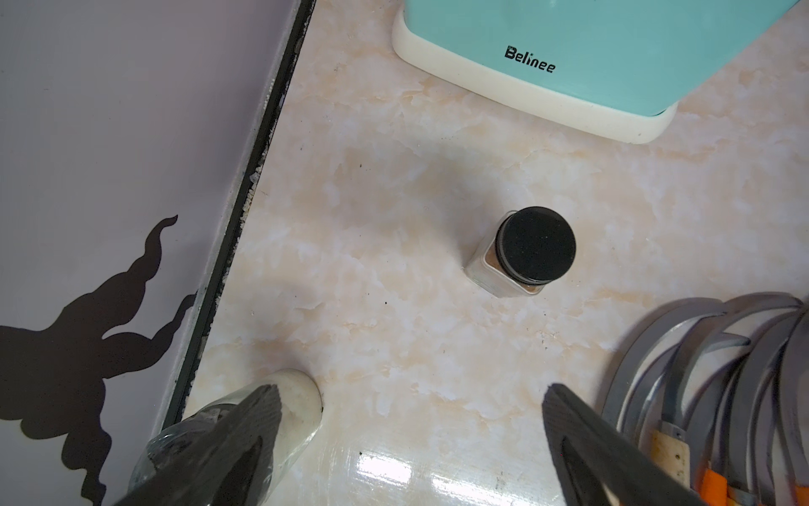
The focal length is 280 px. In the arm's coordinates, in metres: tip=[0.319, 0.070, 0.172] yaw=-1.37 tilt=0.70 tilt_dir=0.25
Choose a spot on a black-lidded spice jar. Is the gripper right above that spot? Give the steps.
Black-lidded spice jar: at (525, 251)
Spot straight below the gripper: (415, 347)
Gap right in the picture: about 0.064 m
Gap up in the picture: about 0.058 m
Picture right, in the arm's axes = (cos(yaw), sin(yaw)) = (cos(-1.37), sin(-1.37)) = (0.199, -0.980)
Picture up, in the arm's axes = (-sin(yaw), cos(yaw)) = (0.980, 0.199)
Move = gap right * picture right + gap up * picture up = 0.064 * (0.199, -0.980) + 0.058 * (0.980, 0.199) = (0.070, -0.051) m
New position = tip + move = (0.319, 0.070) + (0.070, -0.051) = (0.389, 0.019) m
Distance to move = sqrt(0.070^2 + (-0.051)^2) = 0.087 m
Lined up (within 0.02 m)? 0.087 >= 0.02, so no
